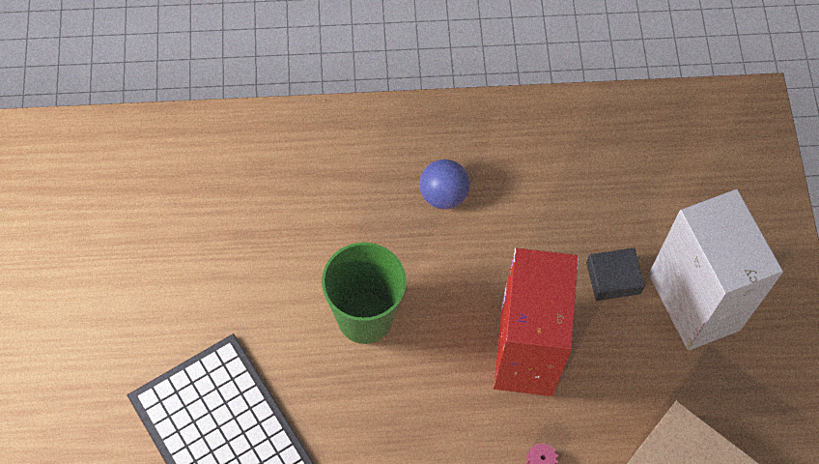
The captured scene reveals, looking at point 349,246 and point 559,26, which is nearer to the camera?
point 349,246

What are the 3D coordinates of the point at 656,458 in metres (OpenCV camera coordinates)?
(0.252, 0.231, 1.328)

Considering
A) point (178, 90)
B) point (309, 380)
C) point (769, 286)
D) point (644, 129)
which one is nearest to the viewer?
point (769, 286)

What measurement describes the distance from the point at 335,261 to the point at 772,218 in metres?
0.514

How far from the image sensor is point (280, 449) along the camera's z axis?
1.353m

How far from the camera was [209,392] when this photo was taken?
1379 millimetres

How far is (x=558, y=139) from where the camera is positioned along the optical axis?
1529mm

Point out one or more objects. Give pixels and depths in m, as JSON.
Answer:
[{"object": "box", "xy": [714, 269], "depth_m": 1.279}, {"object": "block", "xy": [615, 274], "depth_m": 1.431}]

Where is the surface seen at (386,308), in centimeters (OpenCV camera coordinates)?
(-2.5, 8.4, 143.3)

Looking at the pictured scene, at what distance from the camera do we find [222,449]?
135.1 cm

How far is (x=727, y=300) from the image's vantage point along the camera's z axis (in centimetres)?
129.3

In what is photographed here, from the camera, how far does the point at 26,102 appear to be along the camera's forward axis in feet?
7.560

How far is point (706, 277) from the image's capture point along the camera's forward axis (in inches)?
51.19

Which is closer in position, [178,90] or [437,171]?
[437,171]

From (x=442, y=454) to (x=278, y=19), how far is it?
48.11 inches

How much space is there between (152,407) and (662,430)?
0.532 metres

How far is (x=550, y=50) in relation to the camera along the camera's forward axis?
7.775ft

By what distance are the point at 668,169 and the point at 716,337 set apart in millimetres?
213
